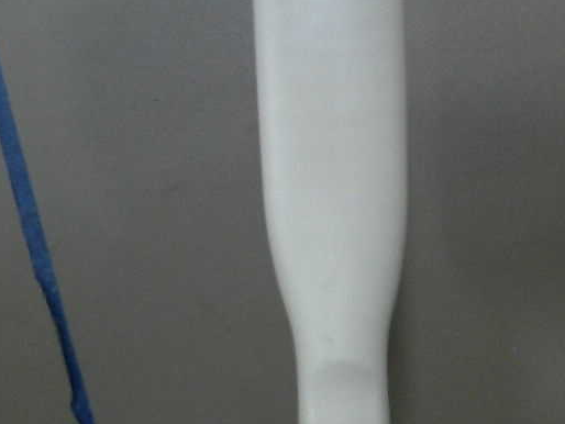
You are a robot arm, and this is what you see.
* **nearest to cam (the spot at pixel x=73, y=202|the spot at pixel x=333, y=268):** The spot at pixel x=333, y=268
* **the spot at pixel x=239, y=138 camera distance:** 231 mm
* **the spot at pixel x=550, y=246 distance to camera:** 219 mm
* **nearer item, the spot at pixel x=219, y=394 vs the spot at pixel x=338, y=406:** The spot at pixel x=338, y=406
